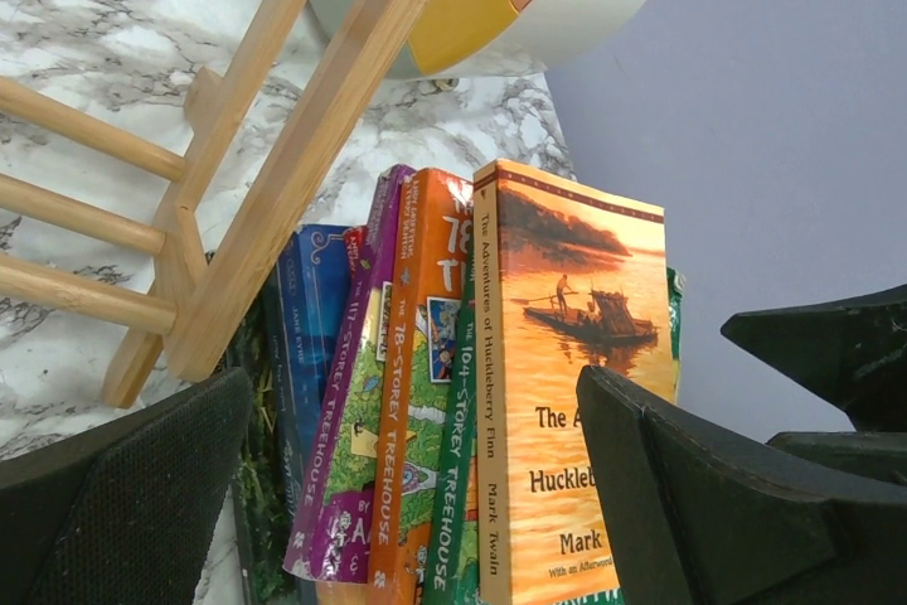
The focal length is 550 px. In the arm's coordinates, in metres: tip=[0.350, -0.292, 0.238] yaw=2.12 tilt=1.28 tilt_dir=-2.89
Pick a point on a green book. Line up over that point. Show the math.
Green book: pixel (451, 582)
Going straight down, the gripper lands at: (141, 422)
Offset right in the image ~ 0.065 m
Offset up in the image ~ -0.066 m
Image right, in the arm's axes = (cos(yaw), sin(yaw)) = (cos(2.12), sin(2.12)) = (-0.522, 0.853)
Image up, in the arm's axes = (-sin(yaw), cos(yaw)) = (-0.853, -0.522)
Move = offset right * image right + offset up * image up = 0.065 * (-0.522, 0.853) + (-0.066) * (-0.853, -0.522) = (0.022, 0.090) m
Goal = tip + move = (0.350, -0.292) + (0.022, 0.090) = (0.372, -0.202) m
Distance to move = sqrt(0.022**2 + 0.090**2) = 0.093 m
Lined up before the move (within 0.02 m)? 0.093 >= 0.02, so no
